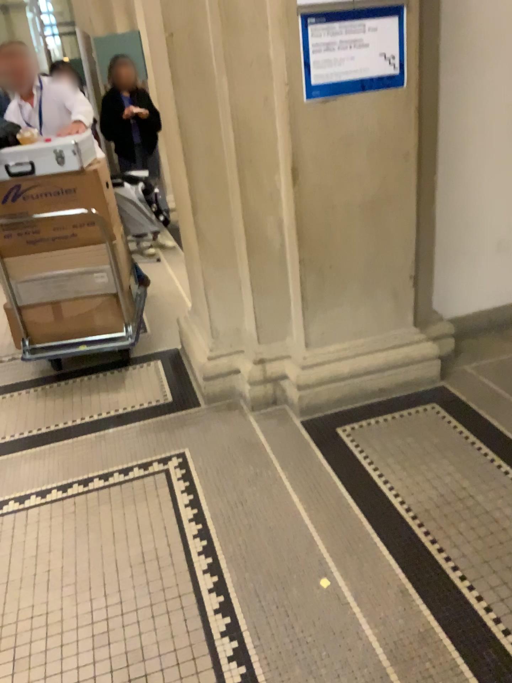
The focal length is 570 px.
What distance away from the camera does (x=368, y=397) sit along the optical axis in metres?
2.64

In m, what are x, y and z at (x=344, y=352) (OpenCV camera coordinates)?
(0.39, 0.06, 2.59)

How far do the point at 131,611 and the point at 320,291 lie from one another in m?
1.43

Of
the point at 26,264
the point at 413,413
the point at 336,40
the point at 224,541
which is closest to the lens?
the point at 224,541

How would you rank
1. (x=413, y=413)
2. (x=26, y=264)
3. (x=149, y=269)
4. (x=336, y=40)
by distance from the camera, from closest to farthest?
1. (x=336, y=40)
2. (x=413, y=413)
3. (x=26, y=264)
4. (x=149, y=269)

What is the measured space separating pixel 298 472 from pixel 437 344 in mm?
1001

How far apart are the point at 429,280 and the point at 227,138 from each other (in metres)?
1.19

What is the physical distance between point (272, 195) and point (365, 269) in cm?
52

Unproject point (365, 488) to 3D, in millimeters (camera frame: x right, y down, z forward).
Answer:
(400, 549, 2117)

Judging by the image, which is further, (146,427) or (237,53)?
(146,427)

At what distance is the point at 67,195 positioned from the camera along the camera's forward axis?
275 centimetres

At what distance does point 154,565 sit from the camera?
1882 mm

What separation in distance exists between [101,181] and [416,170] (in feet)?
4.90

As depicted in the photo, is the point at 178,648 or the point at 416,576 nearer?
the point at 178,648

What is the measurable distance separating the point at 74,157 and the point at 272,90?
1.10 meters

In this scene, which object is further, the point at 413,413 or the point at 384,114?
the point at 413,413

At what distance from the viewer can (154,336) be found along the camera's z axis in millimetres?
3561

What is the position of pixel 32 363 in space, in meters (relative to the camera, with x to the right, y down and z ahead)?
(-1.26, 0.13, 3.21)

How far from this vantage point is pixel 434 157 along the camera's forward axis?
2656 millimetres

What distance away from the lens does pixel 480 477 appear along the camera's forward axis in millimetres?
2104

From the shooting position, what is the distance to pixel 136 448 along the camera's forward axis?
250 cm

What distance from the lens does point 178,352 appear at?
3318 mm

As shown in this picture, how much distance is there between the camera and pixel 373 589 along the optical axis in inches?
67.4
